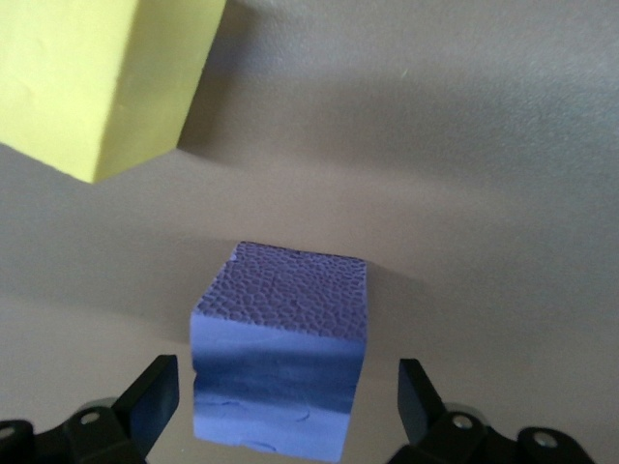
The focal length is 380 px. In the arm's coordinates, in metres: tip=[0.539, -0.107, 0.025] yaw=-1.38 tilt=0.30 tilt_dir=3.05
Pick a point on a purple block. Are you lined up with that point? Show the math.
Purple block: at (280, 333)
Going straight down, the gripper lands at: (289, 377)
Gap right in the picture ≈ 0.003 m
Gap up in the picture ≈ 0.040 m
Picture right, in the arm's axes = (cos(yaw), sin(yaw)) = (cos(-1.38), sin(-1.38)) = (0.190, -0.982)
Picture up, in the arm's axes = (-sin(yaw), cos(yaw)) = (0.982, 0.190)
Move = gap right × picture right + gap up × picture up = 0.003 × (0.190, -0.982) + 0.040 × (0.982, 0.190) = (0.040, 0.005) m
New position = tip + move = (0.539, -0.107) + (0.040, 0.005) = (0.579, -0.102) m
Distance to move = √(0.040² + 0.005²) = 0.040 m
Lined up (within 0.02 m)? 0.040 ≥ 0.02, so no
